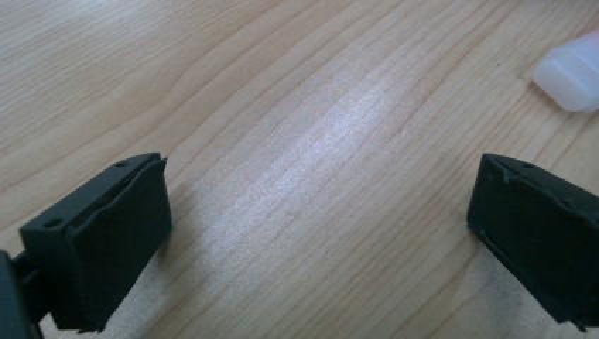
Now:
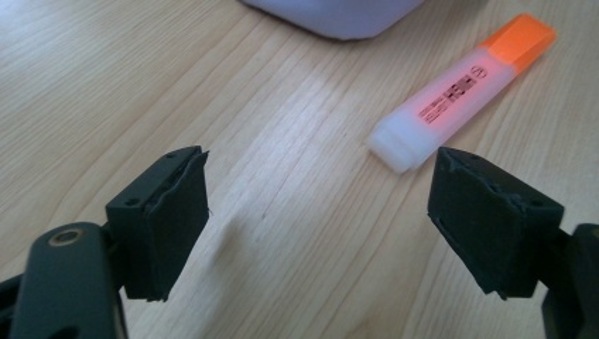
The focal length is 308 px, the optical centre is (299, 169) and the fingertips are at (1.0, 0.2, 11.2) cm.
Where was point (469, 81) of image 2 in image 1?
out of view
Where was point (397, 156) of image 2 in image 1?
[578, 87]
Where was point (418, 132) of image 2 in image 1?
out of view
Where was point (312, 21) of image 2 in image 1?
out of view
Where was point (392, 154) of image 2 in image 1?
[569, 85]
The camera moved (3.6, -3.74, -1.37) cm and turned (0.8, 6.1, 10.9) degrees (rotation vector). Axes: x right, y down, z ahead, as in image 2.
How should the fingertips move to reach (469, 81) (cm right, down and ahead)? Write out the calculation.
Match in image 1: out of view, so can't triangulate
Depth by eye ≈ 14.2 cm
Right of the camera = (x - centre x) * depth / focal length = (469 - 299) * 14.2 / 308 = 7.8 cm
Down from the camera = (y - centre y) * depth / focal length = (81 - 169) * 14.2 / 308 = -4.1 cm
From the fingertips = (right, down, depth) - fingertips = (7.8, -4.1, 14.2) - (1.0, 0.2, 11.2) = (6.8, -4.3, 3.0) cm
Between the fingers? no
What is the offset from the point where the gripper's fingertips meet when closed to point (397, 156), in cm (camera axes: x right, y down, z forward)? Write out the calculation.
Match in image 1: (578, 87)
Lens distortion: small
Corrected for the turn = (578, 87) rotated by (-0.8, -6.1, -10.9) degrees = (505, 54)
Disparity in x = 505 - 397 = 108 px
Pixels from centre = 505 - 299 = 206 px
Depth = (focal length * move right - pixels from centre * move ahead) / disparity = (308 * 3.6 - 206 * (-1.37)) / 108 = (1108.8 - (-282.22)) / 108 = 1391.02 / 108 = 12.9 cm
Right of the camera = (x - centre x) * depth / focal length = (397 - 299) * 12.9 / 308 = 4.1 cm
Down from the camera = (y - centre y) * depth / focal length = (156 - 169) * 12.9 / 308 = -0.5 cm
From the fingertips = (right, down, depth) - fingertips = (4.1, -0.5, 12.9) - (1.0, 0.2, 11.2) = (3.1, -0.7, 1.7) cm
Between the fingers? no
